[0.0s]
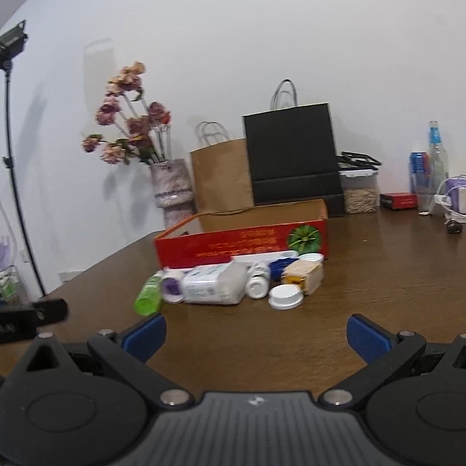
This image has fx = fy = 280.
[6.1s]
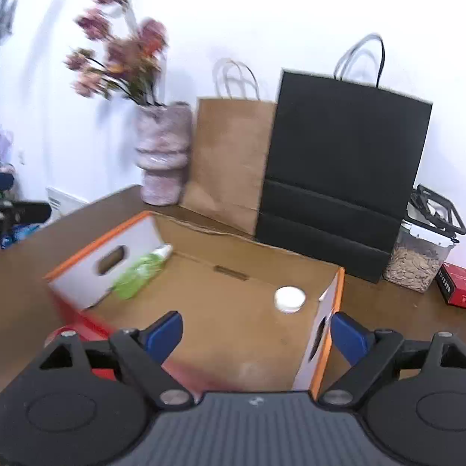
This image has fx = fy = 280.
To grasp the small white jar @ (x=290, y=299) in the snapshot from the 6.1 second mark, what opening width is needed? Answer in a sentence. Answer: I'd say 4.6 cm.
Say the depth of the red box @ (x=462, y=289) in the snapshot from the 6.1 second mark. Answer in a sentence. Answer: The camera is 41.1 cm from the red box @ (x=462, y=289) in the snapshot from the 6.1 second mark.
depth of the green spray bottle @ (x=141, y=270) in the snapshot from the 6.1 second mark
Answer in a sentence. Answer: It's about 38.0 cm away.
